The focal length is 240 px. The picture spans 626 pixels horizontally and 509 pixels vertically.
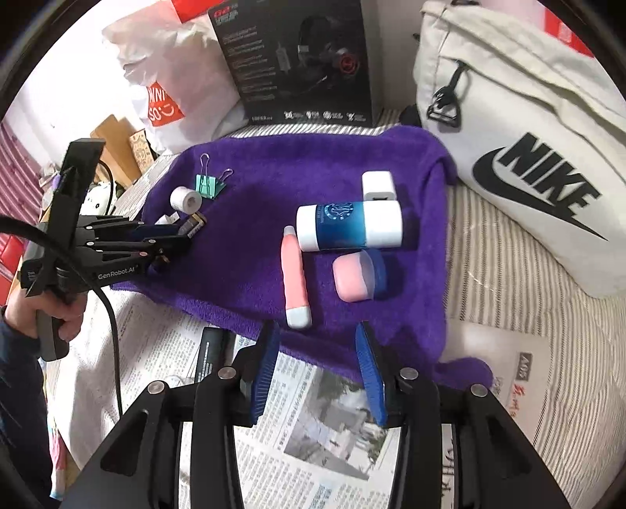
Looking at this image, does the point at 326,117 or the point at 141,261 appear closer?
the point at 141,261

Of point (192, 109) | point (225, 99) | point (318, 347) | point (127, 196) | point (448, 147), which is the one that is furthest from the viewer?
point (127, 196)

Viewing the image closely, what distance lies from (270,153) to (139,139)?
684 mm

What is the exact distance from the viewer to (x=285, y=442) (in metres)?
0.130

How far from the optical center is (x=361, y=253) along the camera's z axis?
0.166 meters

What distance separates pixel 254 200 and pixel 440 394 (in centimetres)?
23.5

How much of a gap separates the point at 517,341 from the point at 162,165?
56.6cm

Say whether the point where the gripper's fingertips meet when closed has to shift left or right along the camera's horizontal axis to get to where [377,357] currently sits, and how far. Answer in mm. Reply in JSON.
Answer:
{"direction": "right", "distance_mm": 22}

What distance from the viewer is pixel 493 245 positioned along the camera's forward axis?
173mm

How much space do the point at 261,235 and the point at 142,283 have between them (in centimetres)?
12.3

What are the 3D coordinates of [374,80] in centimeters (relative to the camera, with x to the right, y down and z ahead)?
(7.4, -24.2, 24.0)

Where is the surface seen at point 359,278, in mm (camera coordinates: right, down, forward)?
(27, 8, 157)

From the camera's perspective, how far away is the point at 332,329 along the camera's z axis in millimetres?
161

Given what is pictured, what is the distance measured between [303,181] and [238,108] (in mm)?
229

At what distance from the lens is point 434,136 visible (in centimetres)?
18.7

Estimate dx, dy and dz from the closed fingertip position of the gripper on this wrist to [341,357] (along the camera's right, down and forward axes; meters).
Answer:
(0.012, 0.014, -0.003)

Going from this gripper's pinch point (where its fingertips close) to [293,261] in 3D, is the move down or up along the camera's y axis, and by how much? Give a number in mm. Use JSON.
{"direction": "up", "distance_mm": 40}

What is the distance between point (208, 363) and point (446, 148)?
0.273 m

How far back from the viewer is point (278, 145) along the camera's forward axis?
0.251 meters

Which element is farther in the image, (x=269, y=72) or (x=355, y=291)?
(x=269, y=72)

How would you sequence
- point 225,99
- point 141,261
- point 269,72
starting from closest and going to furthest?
point 141,261
point 269,72
point 225,99

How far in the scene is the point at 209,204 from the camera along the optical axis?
0.255m

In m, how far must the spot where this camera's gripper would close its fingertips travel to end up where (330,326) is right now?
0.034

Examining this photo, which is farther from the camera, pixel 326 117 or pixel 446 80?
pixel 326 117

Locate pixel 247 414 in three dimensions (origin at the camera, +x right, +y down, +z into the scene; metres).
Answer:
(-0.022, 0.047, 0.064)

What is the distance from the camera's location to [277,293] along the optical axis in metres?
0.182

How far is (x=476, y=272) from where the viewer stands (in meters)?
0.165
